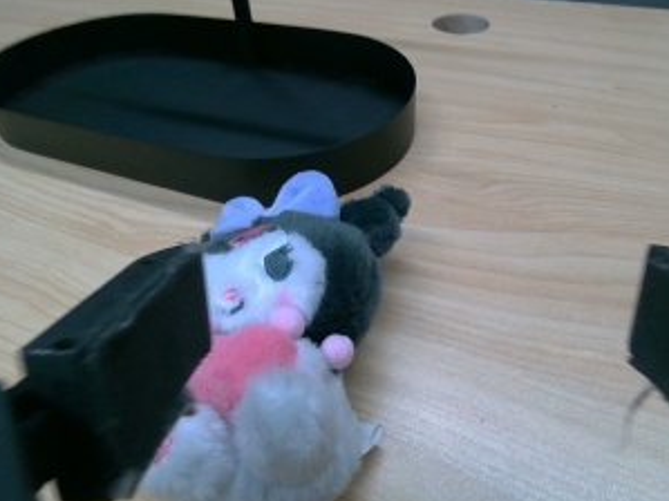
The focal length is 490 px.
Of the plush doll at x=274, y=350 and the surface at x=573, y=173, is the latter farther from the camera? yes
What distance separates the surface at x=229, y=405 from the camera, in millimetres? 118 millimetres
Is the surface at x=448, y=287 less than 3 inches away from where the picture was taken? no
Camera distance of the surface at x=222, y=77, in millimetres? 359 millimetres
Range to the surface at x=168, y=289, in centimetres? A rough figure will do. 8 centimetres
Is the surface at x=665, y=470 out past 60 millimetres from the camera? yes
